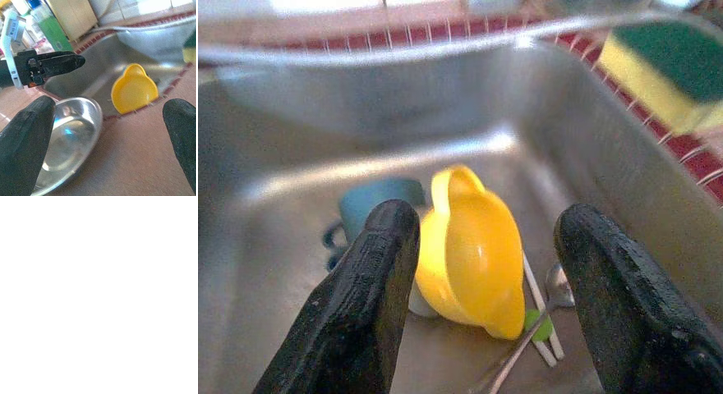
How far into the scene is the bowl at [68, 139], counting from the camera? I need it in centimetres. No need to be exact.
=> I'd say 22 centimetres.
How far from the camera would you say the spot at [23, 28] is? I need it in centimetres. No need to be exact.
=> 23 centimetres from the camera.
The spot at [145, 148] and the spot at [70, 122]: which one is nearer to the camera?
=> The spot at [145, 148] sits closer.
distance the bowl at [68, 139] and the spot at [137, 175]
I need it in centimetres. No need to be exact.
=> It comes to 11 centimetres.
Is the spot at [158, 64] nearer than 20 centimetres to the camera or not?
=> no
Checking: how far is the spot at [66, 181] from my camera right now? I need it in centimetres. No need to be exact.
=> I'd estimate 14 centimetres.
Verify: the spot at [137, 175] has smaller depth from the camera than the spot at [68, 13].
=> yes
